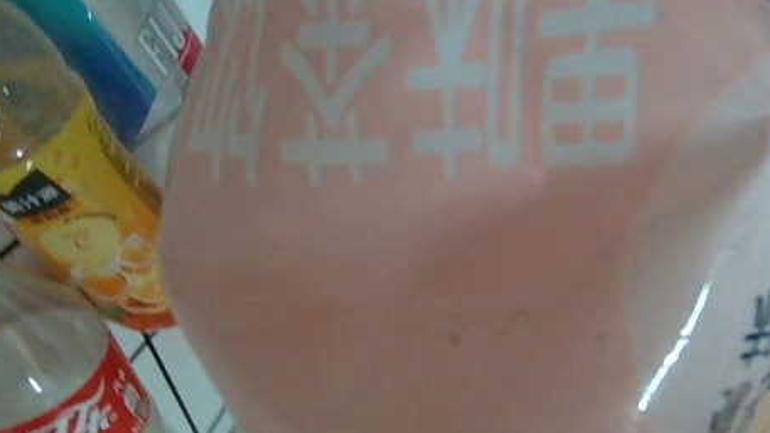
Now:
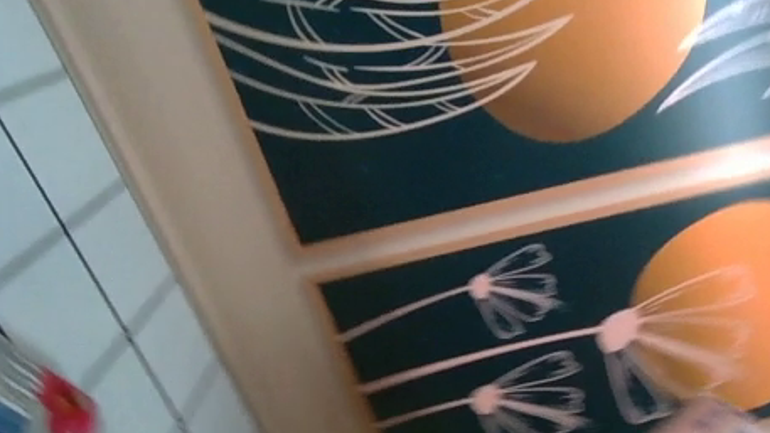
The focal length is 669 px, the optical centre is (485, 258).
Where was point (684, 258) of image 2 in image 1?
out of view
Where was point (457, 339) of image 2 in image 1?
hidden
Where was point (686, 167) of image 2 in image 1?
out of view
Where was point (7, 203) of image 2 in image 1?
out of view
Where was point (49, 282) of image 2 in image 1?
out of view
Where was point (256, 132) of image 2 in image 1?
out of view
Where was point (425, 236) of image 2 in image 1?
hidden
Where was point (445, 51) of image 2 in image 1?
out of view
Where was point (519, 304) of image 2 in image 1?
hidden
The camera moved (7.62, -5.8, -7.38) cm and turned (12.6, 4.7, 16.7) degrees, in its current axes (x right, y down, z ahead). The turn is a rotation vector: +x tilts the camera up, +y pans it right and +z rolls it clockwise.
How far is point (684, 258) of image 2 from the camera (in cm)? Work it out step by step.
Match in image 1: out of view, so can't triangulate
Depth ≈ 68.5 cm
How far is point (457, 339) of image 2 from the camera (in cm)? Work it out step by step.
Match in image 1: hidden, so can't triangulate
Depth ≈ 72.5 cm
